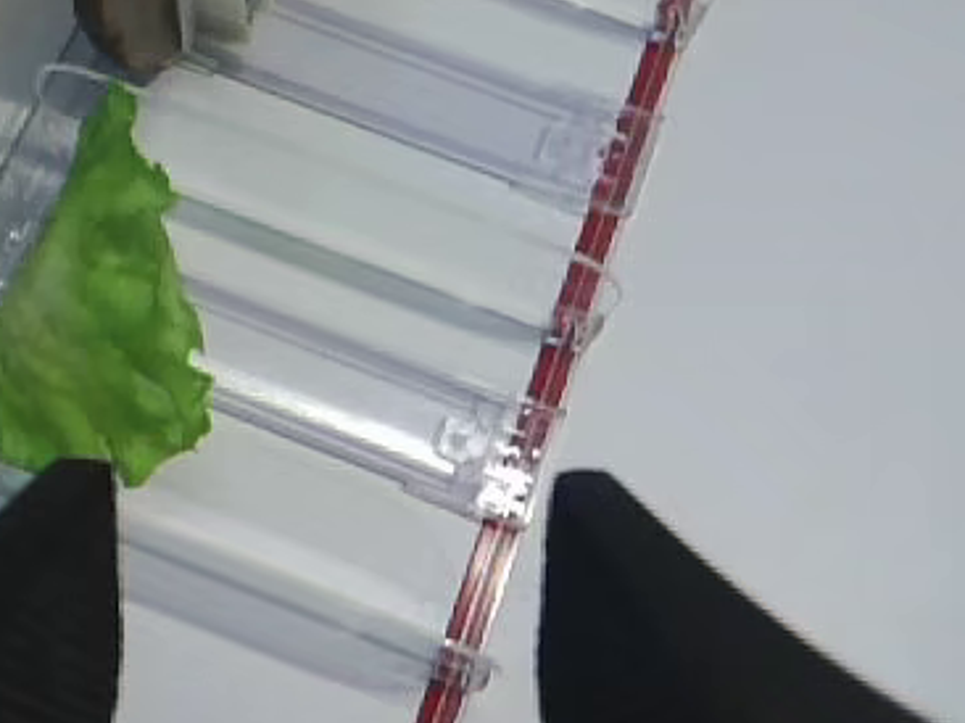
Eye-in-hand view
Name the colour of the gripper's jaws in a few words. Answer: Black
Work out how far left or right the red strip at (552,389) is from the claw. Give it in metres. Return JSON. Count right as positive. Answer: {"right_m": 0.064}
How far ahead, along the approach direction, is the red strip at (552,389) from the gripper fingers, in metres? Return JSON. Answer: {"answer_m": 0.244}
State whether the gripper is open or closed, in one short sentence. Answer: The gripper is open.
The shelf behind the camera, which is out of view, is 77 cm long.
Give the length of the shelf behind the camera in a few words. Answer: 77 cm
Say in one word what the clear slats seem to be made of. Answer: Plastic
